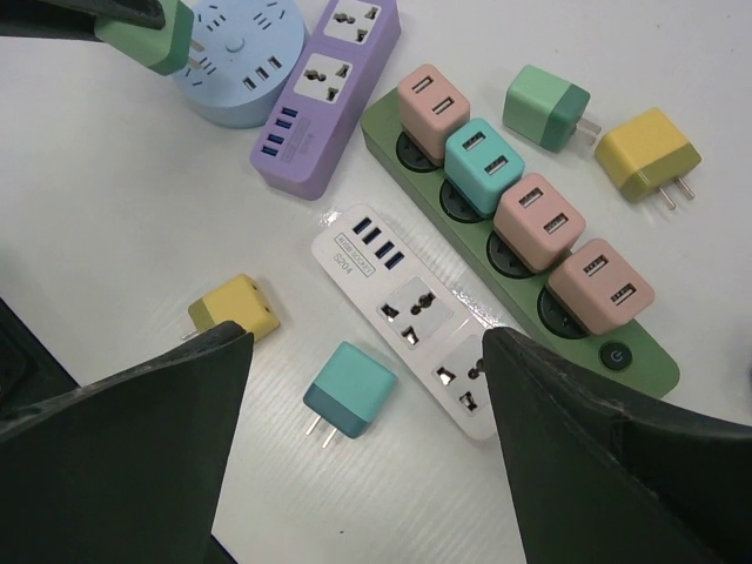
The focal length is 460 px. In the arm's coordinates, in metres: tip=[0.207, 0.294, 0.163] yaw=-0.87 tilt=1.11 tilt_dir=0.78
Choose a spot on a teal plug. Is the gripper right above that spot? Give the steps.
Teal plug: at (350, 388)
Spot straight below the gripper: (403, 360)
Error right in the picture: about -0.032 m
Error up in the picture: about -0.016 m
Picture right, in the arm's axes = (cos(yaw), sin(yaw)) = (cos(-0.87), sin(-0.87)) = (0.645, -0.764)
Picture up, in the arm's axes = (-sin(yaw), cos(yaw)) = (0.764, 0.645)
Move = error right * picture right + error up * picture up = -0.032 * (0.645, -0.764) + (-0.016) * (0.764, 0.645) = (-0.033, 0.014) m
New position = tip + move = (0.207, 0.294) + (-0.033, 0.014) = (0.174, 0.308) m
Distance to move = sqrt((-0.033)^2 + 0.014^2) = 0.036 m
Lined up (within 0.02 m)? 0.036 >= 0.02, so no
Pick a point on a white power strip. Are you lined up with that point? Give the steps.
White power strip: at (429, 328)
Spot straight below the gripper: (403, 360)
Error right in the picture: about 0.015 m
Error up in the picture: about 0.018 m
Picture right, in the arm's axes = (cos(yaw), sin(yaw)) = (cos(-0.87), sin(-0.87)) = (0.645, -0.764)
Picture up, in the arm's axes = (-sin(yaw), cos(yaw)) = (0.764, 0.645)
Move = error right * picture right + error up * picture up = 0.015 * (0.645, -0.764) + 0.018 * (0.764, 0.645) = (0.023, 0.000) m
New position = tip + move = (0.207, 0.294) + (0.023, 0.000) = (0.230, 0.294) m
Distance to move = sqrt(0.023^2 + 0.000^2) = 0.023 m
Lined up (within 0.02 m)? 0.023 >= 0.02, so no
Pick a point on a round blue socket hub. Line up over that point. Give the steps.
Round blue socket hub: at (247, 44)
Spot straight below the gripper: (403, 360)
Error right in the picture: about -0.113 m
Error up in the picture: about 0.231 m
Picture right, in the arm's axes = (cos(yaw), sin(yaw)) = (cos(-0.87), sin(-0.87)) = (0.645, -0.764)
Picture up, in the arm's axes = (-sin(yaw), cos(yaw)) = (0.764, 0.645)
Move = error right * picture right + error up * picture up = -0.113 * (0.645, -0.764) + 0.231 * (0.764, 0.645) = (0.104, 0.235) m
New position = tip + move = (0.207, 0.294) + (0.104, 0.235) = (0.311, 0.529) m
Distance to move = sqrt(0.104^2 + 0.235^2) = 0.257 m
Lined up already (within 0.02 m)? 0.257 >= 0.02, so no
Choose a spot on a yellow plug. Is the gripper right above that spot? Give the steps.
Yellow plug: at (646, 155)
Spot straight below the gripper: (403, 360)
Error right in the picture: about 0.148 m
Error up in the picture: about 0.120 m
Picture right, in the arm's axes = (cos(yaw), sin(yaw)) = (cos(-0.87), sin(-0.87)) = (0.645, -0.764)
Picture up, in the arm's axes = (-sin(yaw), cos(yaw)) = (0.764, 0.645)
Move = error right * picture right + error up * picture up = 0.148 * (0.645, -0.764) + 0.120 * (0.764, 0.645) = (0.187, -0.036) m
New position = tip + move = (0.207, 0.294) + (0.187, -0.036) = (0.394, 0.258) m
Distance to move = sqrt(0.187^2 + (-0.036)^2) = 0.190 m
Lined up (within 0.02 m)? 0.190 >= 0.02, so no
